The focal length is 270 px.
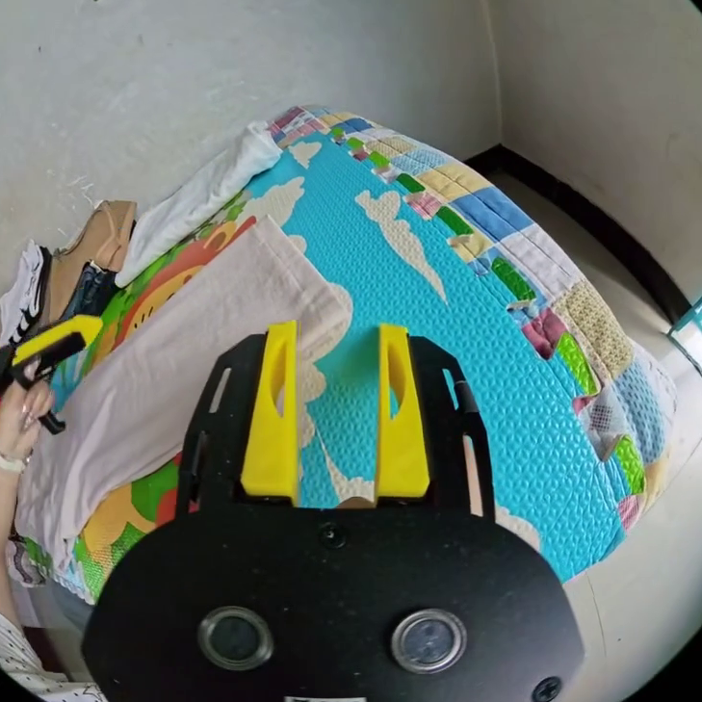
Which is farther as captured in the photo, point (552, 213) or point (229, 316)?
point (552, 213)

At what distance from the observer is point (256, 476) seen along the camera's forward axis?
6.3 cm

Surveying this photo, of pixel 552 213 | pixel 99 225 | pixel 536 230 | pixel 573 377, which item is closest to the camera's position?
pixel 573 377

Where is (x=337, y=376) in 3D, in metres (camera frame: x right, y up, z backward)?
(-0.014, -0.025, -0.274)

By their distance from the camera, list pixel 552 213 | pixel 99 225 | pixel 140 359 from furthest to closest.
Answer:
1. pixel 552 213
2. pixel 99 225
3. pixel 140 359

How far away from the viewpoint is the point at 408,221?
1.040ft

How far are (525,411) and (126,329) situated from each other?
745 mm

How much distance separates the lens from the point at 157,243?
21.53 inches

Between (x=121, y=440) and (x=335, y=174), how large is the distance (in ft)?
1.970

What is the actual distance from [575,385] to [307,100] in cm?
116.3

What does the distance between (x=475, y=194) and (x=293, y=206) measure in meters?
0.300

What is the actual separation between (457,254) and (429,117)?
1.254m

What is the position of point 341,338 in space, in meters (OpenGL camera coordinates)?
(-0.010, 0.013, -0.288)

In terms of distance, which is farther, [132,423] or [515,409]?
[132,423]

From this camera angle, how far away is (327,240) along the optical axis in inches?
13.91

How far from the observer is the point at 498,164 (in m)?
1.341

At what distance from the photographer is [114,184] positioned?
2.041 ft

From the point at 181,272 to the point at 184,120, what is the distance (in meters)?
0.651

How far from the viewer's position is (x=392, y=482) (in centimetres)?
6.4

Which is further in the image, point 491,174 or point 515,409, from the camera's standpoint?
point 491,174

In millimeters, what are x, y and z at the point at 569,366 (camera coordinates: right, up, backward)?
(196, -18, -200)

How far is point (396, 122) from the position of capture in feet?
3.113

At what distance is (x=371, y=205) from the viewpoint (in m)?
0.352
